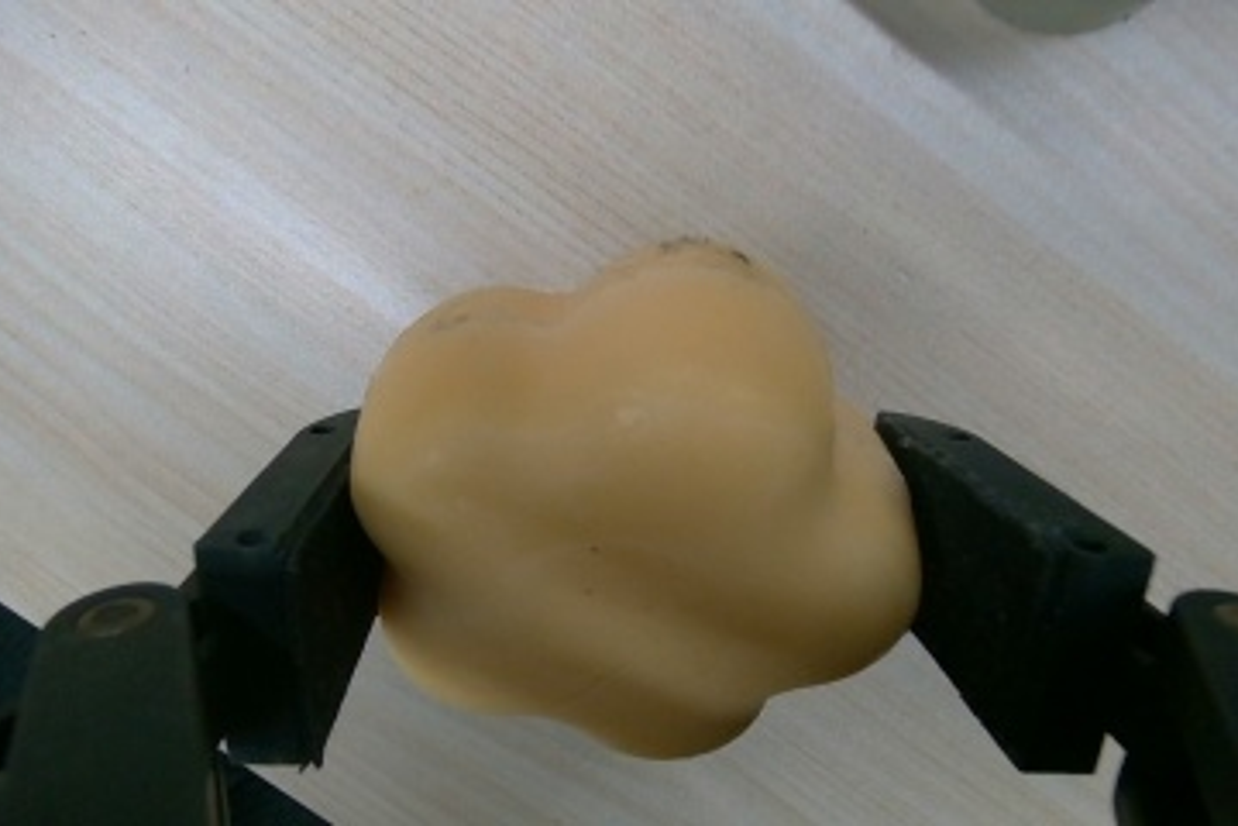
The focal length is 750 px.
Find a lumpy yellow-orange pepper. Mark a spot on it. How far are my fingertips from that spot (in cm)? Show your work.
Where the fingertips would meet: at (621, 470), depth ≈ 11.2 cm
Lumpy yellow-orange pepper: at (631, 497), depth ≈ 6.9 cm
Ahead = object depth - fingertip depth = 6.9 - 11.2 = -4.3 cm
Right of the fingertips ≈ -0.3 cm
Down from the fingertips ≈ -0.1 cm
Total distance = √(ahead² + right² + down²) = √((-4.3)² + (-0.3)² + (-0.1)²) = 4.3 cm
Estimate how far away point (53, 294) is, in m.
0.152
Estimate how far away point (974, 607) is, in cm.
7.8
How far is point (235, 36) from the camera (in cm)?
13.7
